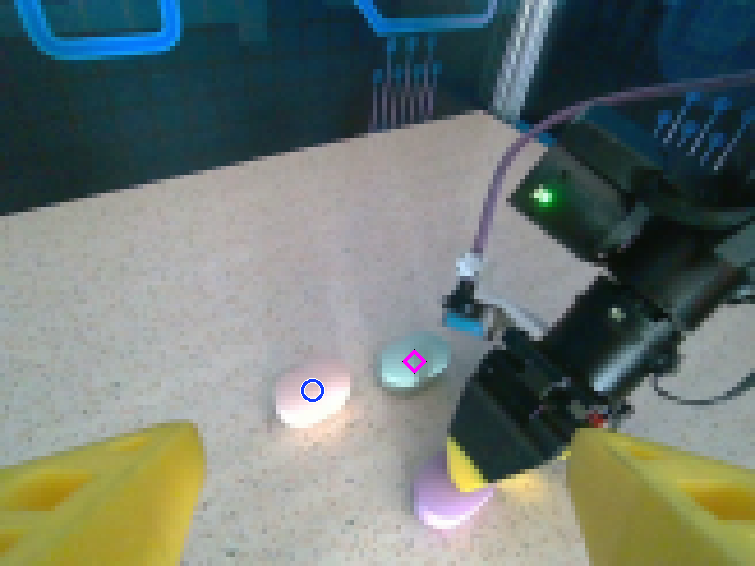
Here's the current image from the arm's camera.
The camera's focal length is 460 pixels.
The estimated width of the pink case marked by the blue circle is 42 mm.
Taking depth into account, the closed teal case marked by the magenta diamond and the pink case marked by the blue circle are 82 mm apart.
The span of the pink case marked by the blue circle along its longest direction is 60 mm.
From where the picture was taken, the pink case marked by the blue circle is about 326 mm away.
